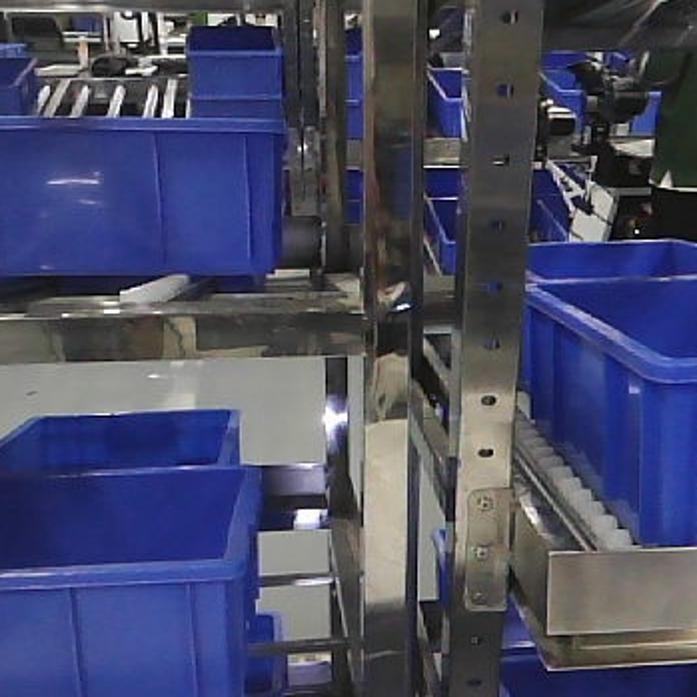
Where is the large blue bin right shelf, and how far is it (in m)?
(696, 408), 0.738 m
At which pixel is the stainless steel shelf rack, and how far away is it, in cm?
(458, 584), 90.2 cm
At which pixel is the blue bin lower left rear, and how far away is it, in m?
(140, 440), 1.584 m
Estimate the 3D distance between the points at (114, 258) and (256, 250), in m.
0.163
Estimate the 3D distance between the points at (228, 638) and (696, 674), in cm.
83.3
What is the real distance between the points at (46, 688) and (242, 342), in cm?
36.5
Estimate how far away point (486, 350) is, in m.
0.812
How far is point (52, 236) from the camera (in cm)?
112.6
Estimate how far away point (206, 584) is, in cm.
84.5
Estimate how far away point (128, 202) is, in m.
1.114
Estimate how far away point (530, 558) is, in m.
0.891
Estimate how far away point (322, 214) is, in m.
1.440
